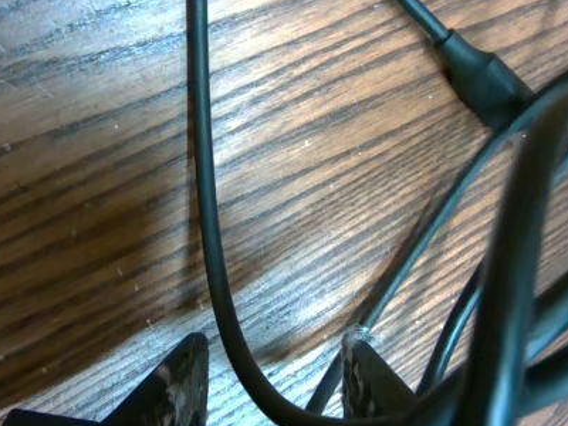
the small plug at (494, 91) sideways correction	Right: 0.06 m
EE-frame vertical error the small plug at (494, 91)	Up: 0.04 m
tool tip to the small plug at (494, 91) along axis	0.06 m
